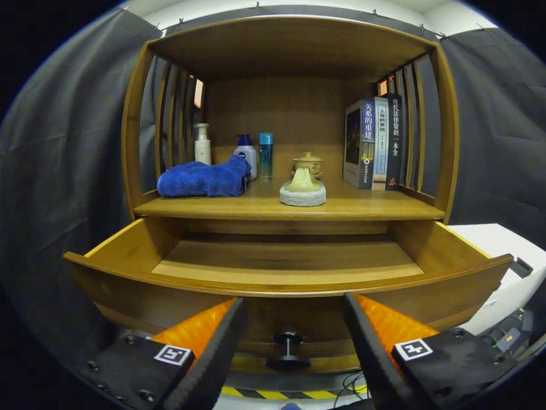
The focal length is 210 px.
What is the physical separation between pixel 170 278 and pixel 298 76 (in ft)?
2.266

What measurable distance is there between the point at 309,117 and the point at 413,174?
36.3cm

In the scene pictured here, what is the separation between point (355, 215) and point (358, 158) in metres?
0.235

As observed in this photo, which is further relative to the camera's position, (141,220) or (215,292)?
(141,220)

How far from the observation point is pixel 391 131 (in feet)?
1.374

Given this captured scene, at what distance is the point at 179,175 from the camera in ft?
1.226

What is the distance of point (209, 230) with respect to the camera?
1.652 ft

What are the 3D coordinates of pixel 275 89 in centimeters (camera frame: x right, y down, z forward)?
(-0.3, -41.5, 57.7)

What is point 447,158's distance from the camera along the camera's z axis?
26.7 cm

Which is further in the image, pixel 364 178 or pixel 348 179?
pixel 348 179

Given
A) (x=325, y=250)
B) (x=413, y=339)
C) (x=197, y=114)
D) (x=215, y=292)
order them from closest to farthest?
(x=413, y=339) → (x=215, y=292) → (x=325, y=250) → (x=197, y=114)

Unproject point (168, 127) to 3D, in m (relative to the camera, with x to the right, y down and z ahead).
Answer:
(-0.244, -0.205, 0.423)

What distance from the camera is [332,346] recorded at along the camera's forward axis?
0.146 m

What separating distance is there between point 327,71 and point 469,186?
112.8 centimetres

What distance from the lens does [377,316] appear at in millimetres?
99

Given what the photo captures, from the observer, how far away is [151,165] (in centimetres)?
104.9

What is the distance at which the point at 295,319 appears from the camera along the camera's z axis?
0.141m

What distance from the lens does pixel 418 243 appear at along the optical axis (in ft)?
1.124

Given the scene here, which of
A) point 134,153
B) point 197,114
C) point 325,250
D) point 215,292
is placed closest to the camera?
point 215,292

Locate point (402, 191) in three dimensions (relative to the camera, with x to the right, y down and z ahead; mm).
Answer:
(301, -39, 435)

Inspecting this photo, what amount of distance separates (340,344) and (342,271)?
0.211 m

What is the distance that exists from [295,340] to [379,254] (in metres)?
0.320

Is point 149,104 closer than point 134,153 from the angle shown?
No
